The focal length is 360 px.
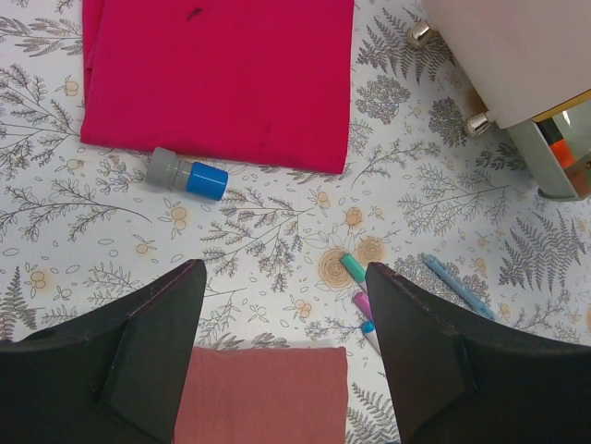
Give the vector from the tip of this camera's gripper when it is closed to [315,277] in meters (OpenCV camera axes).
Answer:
(0.027, 0.031, 0.197)

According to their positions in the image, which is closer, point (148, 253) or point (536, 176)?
point (148, 253)

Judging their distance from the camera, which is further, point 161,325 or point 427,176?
point 427,176

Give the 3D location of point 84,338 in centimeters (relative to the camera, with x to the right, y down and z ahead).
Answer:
(-4.0, 2.2, 7.1)

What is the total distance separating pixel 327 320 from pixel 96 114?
0.885 ft

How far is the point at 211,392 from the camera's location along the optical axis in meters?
0.278

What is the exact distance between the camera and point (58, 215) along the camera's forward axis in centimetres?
28.9

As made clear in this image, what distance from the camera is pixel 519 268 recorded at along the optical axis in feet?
1.398

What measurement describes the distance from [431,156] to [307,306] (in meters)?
0.225

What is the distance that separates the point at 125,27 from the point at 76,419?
0.338 metres

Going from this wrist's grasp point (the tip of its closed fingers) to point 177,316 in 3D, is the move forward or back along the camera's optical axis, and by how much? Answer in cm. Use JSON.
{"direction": "back", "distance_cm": 3.4}

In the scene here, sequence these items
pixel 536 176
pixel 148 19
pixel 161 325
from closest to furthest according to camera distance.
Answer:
pixel 161 325 → pixel 148 19 → pixel 536 176

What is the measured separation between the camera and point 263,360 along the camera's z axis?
0.976ft

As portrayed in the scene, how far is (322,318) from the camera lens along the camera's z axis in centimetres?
34.2

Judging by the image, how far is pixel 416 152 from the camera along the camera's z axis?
0.408m

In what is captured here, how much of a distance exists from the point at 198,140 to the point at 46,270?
160 millimetres

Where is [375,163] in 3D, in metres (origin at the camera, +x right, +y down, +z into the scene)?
(0.093, -0.066, 0.388)

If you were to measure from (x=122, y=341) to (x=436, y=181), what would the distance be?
396mm

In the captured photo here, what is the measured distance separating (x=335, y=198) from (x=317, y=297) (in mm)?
100

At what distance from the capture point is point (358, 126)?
389 mm

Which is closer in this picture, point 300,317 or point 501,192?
point 300,317

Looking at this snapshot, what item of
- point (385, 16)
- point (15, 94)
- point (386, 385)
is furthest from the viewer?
point (385, 16)

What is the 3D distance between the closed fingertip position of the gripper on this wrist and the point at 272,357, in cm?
17.8

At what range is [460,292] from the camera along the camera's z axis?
0.388 m

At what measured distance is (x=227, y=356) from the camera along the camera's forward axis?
0.290 metres

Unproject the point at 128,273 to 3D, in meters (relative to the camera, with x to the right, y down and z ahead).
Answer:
(-0.132, 0.039, 0.298)

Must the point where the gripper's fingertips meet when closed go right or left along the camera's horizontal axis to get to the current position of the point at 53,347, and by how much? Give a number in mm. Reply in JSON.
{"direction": "left", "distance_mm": 38}
